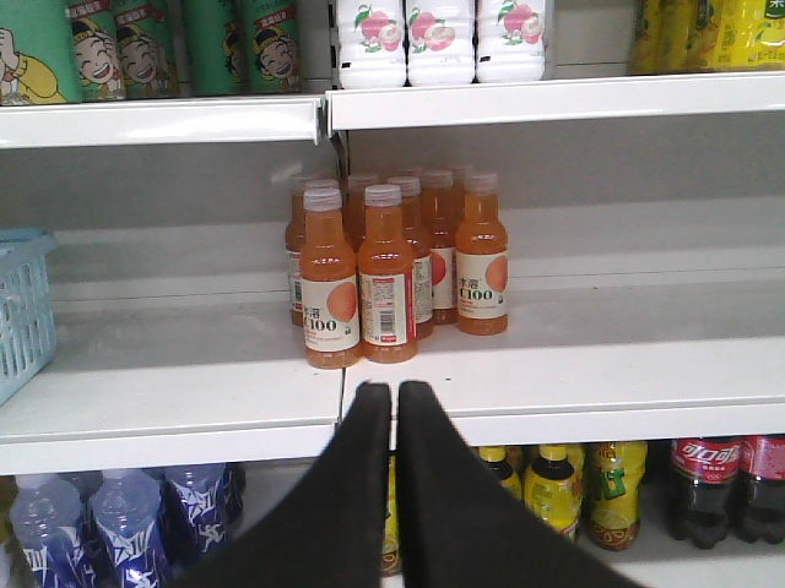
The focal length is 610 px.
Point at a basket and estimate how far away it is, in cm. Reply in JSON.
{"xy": [28, 336], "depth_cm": 66.4}
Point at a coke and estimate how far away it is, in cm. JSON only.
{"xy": [704, 462], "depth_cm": 75.0}
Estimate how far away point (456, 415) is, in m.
0.575
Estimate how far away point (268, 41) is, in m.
0.723
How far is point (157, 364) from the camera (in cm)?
70.4
